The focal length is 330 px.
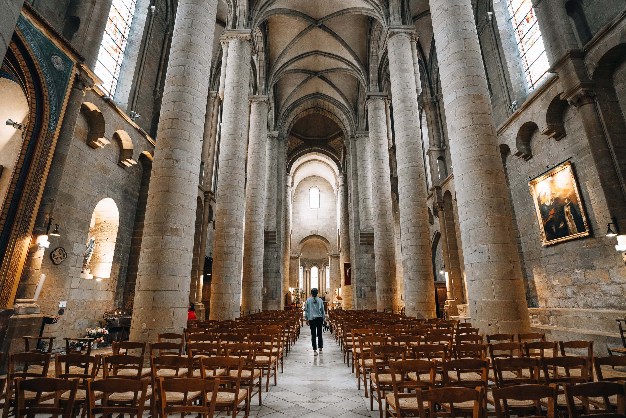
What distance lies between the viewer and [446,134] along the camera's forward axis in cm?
1856

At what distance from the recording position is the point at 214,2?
832 centimetres

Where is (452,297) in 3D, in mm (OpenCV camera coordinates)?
(6768, 4290, 15938)

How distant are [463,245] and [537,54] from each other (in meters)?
9.52

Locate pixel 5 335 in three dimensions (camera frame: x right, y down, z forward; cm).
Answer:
(-569, 233, 606)

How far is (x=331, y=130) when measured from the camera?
32594mm

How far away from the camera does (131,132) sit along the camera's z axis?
11398 millimetres

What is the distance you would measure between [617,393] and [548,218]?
976cm

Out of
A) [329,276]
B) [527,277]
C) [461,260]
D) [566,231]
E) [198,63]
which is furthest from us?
[329,276]

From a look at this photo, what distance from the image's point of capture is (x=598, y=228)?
27.4 ft

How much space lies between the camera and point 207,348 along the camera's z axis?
13.5 ft

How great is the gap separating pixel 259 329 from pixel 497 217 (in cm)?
497

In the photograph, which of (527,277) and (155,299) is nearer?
(155,299)

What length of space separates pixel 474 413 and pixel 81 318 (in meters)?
10.9

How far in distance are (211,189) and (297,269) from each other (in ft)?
69.5

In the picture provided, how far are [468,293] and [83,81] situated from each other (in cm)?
1022

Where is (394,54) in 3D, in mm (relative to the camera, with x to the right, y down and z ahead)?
(3285, -6206, 13211)

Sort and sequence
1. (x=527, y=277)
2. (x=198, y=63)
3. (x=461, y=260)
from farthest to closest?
(x=461, y=260), (x=527, y=277), (x=198, y=63)

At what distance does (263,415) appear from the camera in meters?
3.84

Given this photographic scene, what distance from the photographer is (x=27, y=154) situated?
6.91m

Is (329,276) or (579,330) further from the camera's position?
(329,276)

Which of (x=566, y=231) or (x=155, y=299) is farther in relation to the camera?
(x=566, y=231)

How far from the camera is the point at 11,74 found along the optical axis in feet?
24.2
